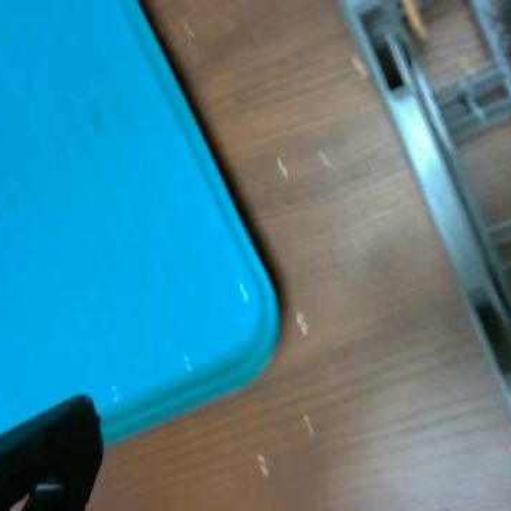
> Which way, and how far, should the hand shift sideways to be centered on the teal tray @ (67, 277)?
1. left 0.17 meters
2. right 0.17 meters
1
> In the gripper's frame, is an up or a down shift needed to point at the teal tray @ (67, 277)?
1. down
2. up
1
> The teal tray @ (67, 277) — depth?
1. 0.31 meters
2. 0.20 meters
1
